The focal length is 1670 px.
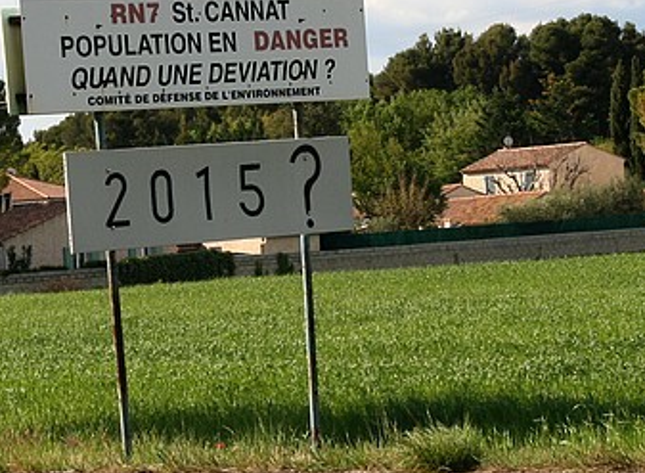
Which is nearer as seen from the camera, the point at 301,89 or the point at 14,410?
the point at 301,89

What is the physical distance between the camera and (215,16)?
10.8 metres

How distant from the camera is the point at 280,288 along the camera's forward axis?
2145 inches

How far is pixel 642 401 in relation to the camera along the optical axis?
46.2 feet

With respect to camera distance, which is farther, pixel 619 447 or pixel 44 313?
pixel 44 313

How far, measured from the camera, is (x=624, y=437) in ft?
34.2

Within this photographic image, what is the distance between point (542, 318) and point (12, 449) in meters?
19.8

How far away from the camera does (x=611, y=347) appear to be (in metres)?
22.2

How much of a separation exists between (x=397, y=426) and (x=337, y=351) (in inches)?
458

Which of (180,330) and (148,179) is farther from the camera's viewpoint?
(180,330)

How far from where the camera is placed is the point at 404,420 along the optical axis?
521 inches

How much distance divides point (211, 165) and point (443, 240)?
6549 cm

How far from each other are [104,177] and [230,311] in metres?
30.3

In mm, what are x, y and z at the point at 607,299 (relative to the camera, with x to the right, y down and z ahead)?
(6046, 1333, 35979)

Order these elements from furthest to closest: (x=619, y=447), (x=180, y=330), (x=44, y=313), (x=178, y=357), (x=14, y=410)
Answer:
(x=44, y=313) > (x=180, y=330) > (x=178, y=357) > (x=14, y=410) > (x=619, y=447)

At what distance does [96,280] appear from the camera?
70237 millimetres

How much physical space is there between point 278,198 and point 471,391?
5506 millimetres

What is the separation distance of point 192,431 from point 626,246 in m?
65.7

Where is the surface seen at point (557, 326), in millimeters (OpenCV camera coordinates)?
(3768, 1437, 27143)

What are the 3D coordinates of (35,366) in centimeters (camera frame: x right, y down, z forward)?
(-429, 195, 2493)

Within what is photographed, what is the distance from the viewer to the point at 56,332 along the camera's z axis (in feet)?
118

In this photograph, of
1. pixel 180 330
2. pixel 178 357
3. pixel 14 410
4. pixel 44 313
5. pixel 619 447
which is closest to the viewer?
pixel 619 447

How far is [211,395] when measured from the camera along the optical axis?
56.1 feet
